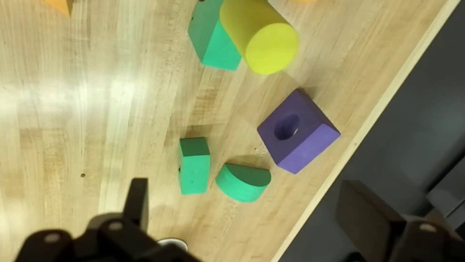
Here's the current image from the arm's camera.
Query: Please state how far the purple block at (299,132) has to travel left/right, up/down and forward/back, in directions relative to the camera, to get to the small green block at (193,171).
a) right: 12.5 centimetres, down: 4.9 centimetres, forward: 4.7 centimetres b) right: 12.5 centimetres, up: 4.9 centimetres, forward: 4.7 centimetres c) left: 12.5 centimetres, down: 4.9 centimetres, forward: 4.7 centimetres d) left: 12.5 centimetres, up: 4.9 centimetres, forward: 4.7 centimetres
Result: c)
Query: Is the small green block at (193,171) narrow enough for a parallel gripper with a 9 centimetres stroke?
a) No b) Yes
Result: b)
Query: Does the width of the purple block at (299,132) exceed 4 centimetres?
a) No b) Yes
Result: b)
